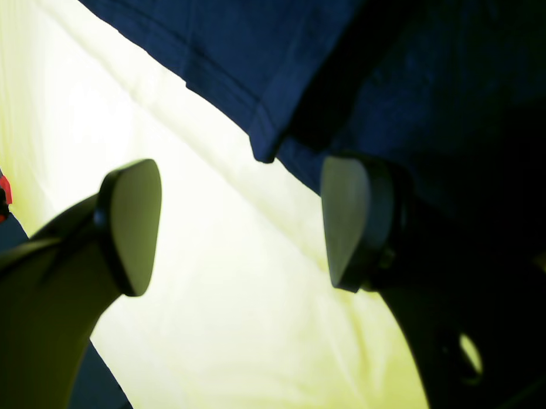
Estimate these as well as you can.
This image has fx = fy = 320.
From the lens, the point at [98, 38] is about 0.285 meters away.
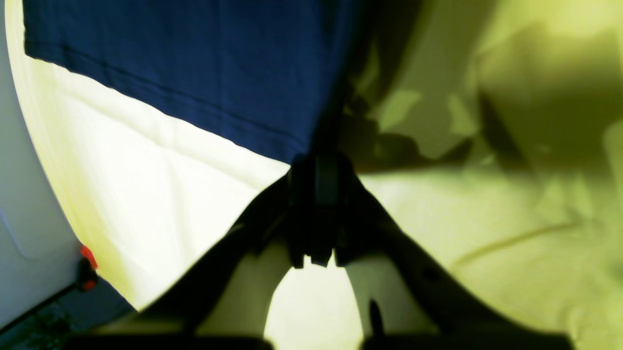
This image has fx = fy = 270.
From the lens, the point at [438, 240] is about 0.146 meters away.
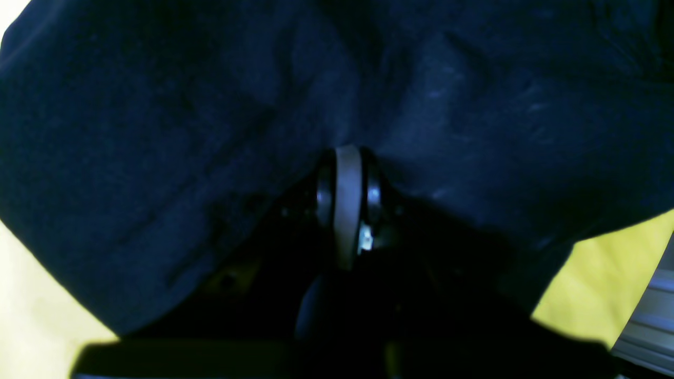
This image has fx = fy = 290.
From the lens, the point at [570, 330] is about 0.159 meters away.
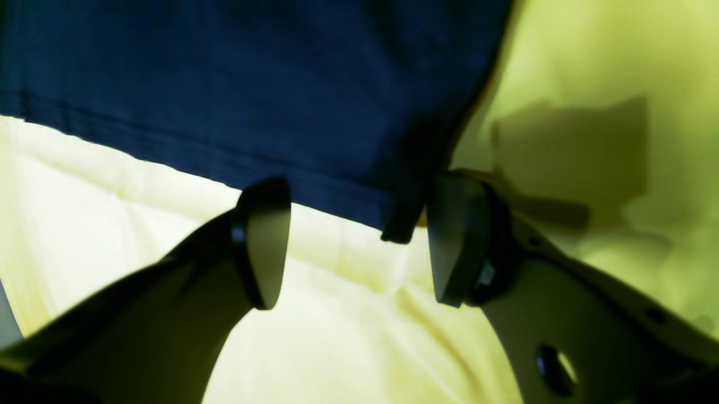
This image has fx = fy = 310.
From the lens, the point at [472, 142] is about 0.125 meters away.
